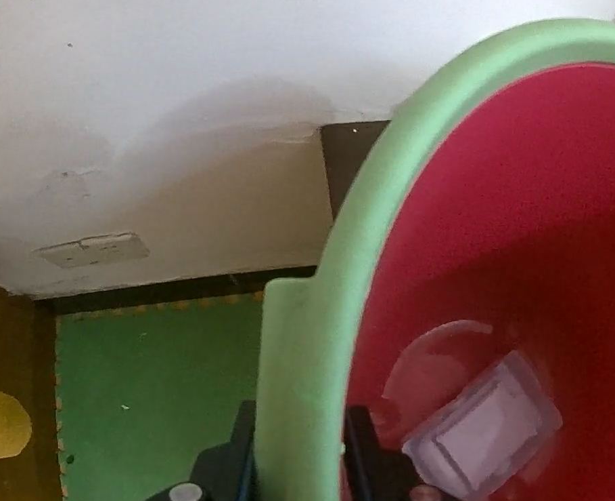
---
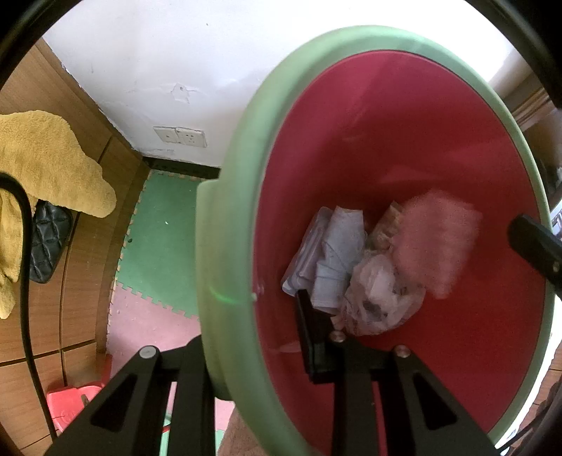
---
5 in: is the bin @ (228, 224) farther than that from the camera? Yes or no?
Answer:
no
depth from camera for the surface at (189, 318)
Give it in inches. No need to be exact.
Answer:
29 in
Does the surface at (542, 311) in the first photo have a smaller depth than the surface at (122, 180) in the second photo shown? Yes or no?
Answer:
yes
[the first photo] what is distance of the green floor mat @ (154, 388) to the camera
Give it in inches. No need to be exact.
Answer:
29 in
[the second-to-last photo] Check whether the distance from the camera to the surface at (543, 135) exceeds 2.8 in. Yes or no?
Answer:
yes
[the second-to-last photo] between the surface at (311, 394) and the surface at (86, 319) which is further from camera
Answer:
the surface at (86, 319)
